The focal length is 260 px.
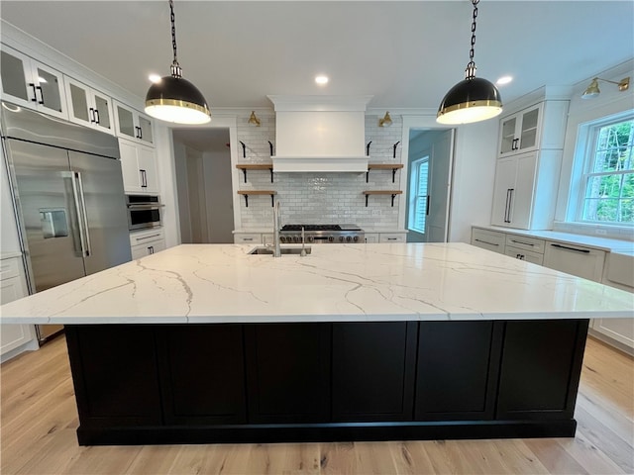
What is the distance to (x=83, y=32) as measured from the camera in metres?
2.06

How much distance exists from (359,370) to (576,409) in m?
1.51

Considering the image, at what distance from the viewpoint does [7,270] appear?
1.98 meters

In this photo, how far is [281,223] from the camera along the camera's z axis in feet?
13.4

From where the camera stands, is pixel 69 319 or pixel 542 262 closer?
pixel 69 319

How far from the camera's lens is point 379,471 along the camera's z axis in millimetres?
1224

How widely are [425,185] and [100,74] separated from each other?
5.04 metres

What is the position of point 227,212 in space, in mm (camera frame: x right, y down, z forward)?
(-2201, -620, 6391)

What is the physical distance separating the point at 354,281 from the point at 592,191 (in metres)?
3.55

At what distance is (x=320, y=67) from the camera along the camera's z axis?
104 inches

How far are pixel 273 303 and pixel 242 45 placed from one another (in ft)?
7.55

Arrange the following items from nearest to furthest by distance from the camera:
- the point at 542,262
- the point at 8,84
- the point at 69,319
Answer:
the point at 69,319, the point at 8,84, the point at 542,262

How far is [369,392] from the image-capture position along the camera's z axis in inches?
52.2

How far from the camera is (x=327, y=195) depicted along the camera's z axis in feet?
13.4

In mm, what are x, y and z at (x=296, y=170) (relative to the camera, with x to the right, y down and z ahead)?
(-276, -908, 3535)

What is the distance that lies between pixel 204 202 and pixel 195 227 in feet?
2.41

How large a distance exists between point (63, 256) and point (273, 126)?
291 cm

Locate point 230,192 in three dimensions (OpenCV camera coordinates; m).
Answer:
(-2.11, -1.10, 6.33)

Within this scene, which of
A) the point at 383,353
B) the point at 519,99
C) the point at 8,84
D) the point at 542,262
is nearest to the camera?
the point at 383,353

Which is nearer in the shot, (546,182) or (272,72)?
(272,72)

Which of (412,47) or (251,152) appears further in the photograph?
(251,152)

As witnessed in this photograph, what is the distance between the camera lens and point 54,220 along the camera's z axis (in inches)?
89.5

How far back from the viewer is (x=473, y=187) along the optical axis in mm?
4066
